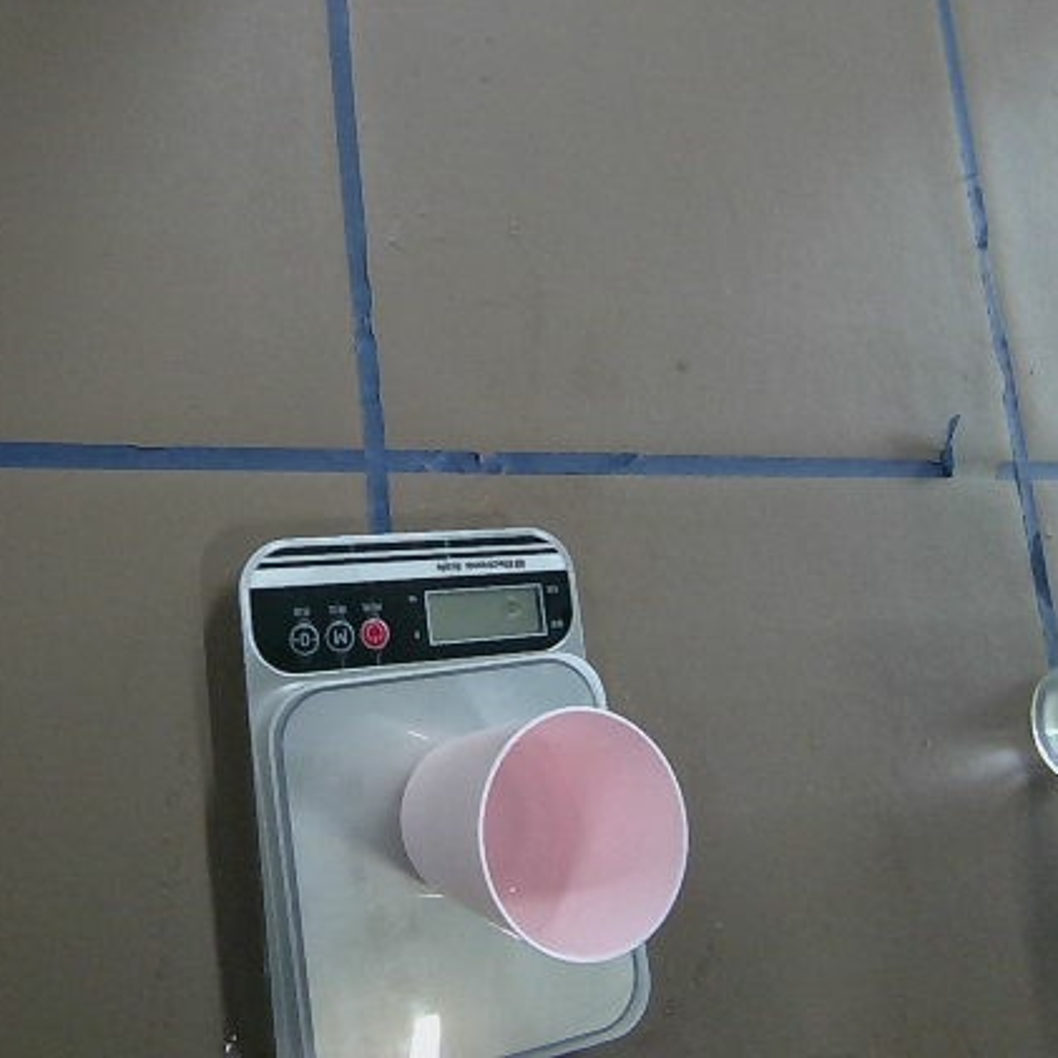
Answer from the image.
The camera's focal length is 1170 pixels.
Tell me how wide the cup at x=544, y=820 is. I need it in metres. 0.093 m wide.
Quick check: how far is the scale at x=393, y=644 from the cup at x=544, y=820, in metres? It comes to 0.087 m.
Along the viewing direction, how far away is the scale, in metres? 0.462 m.
